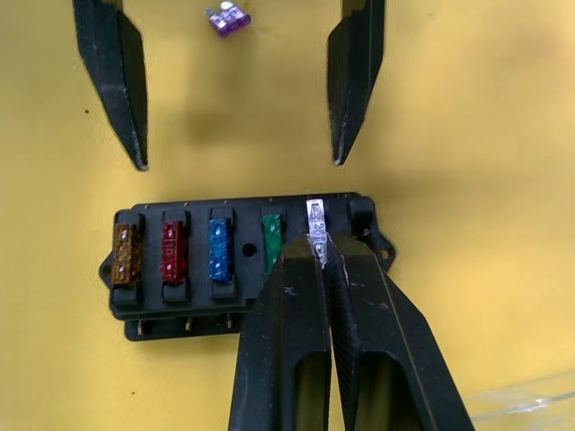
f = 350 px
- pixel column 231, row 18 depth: 6.7 inches
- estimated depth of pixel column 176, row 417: 4.8 inches
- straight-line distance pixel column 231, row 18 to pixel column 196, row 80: 1.5 inches
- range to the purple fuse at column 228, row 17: 6.7 inches
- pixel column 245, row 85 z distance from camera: 6.4 inches
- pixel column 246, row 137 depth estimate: 6.1 inches
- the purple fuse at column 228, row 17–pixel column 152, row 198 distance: 3.8 inches
